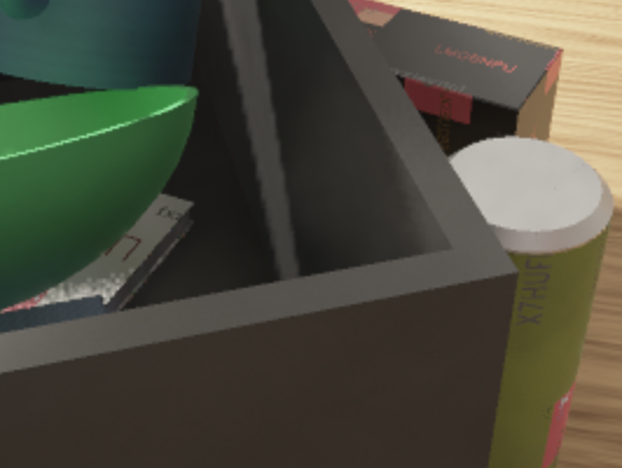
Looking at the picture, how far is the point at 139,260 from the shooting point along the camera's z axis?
0.463m

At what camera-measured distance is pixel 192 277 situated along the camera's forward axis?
47.2 centimetres

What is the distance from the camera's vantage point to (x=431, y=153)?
0.843 feet

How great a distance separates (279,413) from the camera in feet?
0.760

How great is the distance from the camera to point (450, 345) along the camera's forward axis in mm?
233

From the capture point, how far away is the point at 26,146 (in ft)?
1.284

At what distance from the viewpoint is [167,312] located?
0.707 feet

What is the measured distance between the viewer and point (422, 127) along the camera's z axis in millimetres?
265

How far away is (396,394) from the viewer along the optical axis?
0.782 feet
